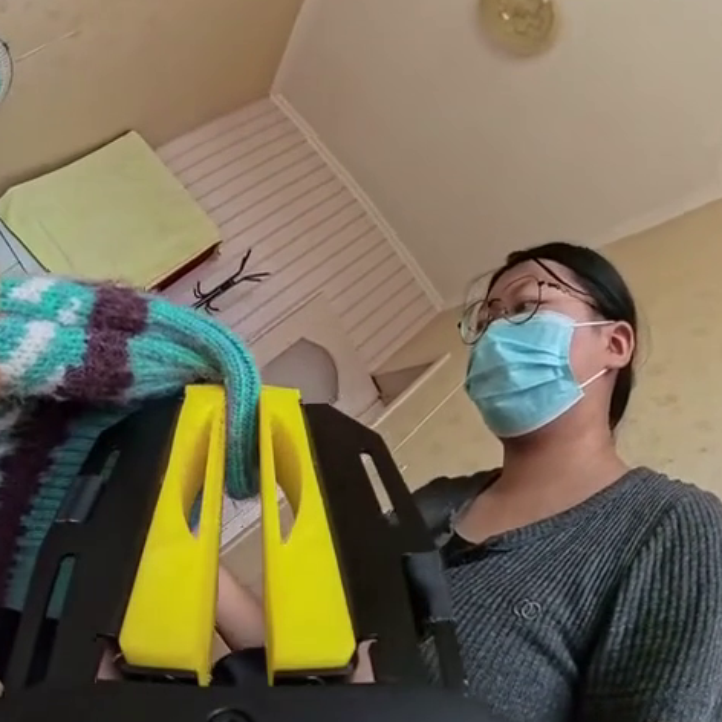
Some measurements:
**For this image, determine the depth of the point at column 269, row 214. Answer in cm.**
362.9

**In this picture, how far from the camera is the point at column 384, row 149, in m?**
3.567

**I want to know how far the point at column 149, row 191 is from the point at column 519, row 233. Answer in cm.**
283.1

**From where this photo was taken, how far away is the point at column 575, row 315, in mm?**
613

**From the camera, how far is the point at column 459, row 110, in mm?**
2909

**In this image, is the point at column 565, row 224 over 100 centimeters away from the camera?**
Yes.

